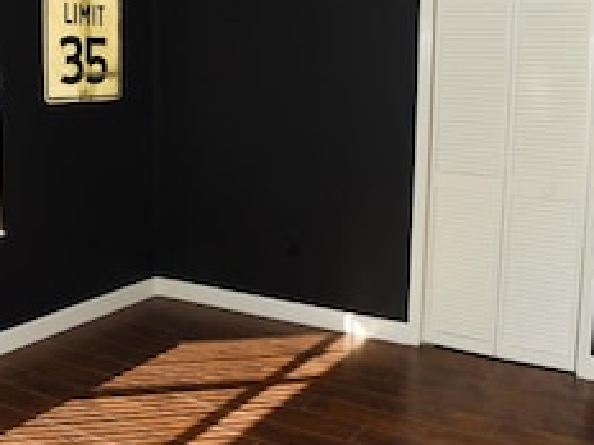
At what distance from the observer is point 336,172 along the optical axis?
468cm

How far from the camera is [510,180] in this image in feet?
14.0

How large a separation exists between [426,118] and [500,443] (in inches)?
66.4

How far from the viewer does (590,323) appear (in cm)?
416

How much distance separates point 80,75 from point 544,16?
247 cm

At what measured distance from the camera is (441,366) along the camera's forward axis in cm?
429

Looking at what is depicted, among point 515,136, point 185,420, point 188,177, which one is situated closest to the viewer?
point 185,420

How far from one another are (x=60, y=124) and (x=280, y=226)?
141cm

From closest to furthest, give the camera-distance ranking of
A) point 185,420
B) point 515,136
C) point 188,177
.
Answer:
point 185,420 → point 515,136 → point 188,177

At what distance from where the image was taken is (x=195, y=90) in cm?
499

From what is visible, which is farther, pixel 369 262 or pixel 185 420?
pixel 369 262

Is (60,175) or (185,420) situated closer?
(185,420)

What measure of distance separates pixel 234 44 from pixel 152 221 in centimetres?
126

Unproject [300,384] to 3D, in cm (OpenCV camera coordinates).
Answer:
(1, 75, 398)

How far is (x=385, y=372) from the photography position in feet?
13.8

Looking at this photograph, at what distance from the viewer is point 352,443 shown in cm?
341

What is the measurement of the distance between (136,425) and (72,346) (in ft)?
3.37

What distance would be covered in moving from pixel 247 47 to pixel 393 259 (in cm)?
150

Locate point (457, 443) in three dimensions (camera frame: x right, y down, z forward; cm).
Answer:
(63, 88, 347)

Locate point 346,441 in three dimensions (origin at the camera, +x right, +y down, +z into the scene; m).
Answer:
(0.19, 0.87, 3.43)

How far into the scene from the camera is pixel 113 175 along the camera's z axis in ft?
15.9

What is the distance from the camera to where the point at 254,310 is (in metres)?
5.03

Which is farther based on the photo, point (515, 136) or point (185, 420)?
point (515, 136)
